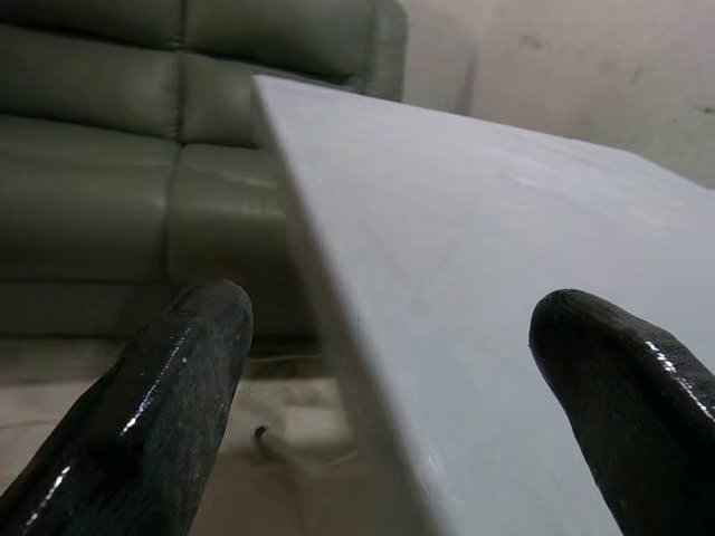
The point at x=629, y=495 lies at roughly 71 millimetres from the camera.
The distance from the camera to the point at x=248, y=441 is 899 millimetres.
Relative to the camera, the point at x=477, y=345 is deeper than the point at x=150, y=394 by 136 millimetres.
The depth of the point at x=629, y=345 is 72 millimetres.
From where the picture was taken, the point at x=183, y=345 is about 69 millimetres away.
Between the point at x=642, y=481 and the point at x=629, y=345, the distance is 20 millimetres.
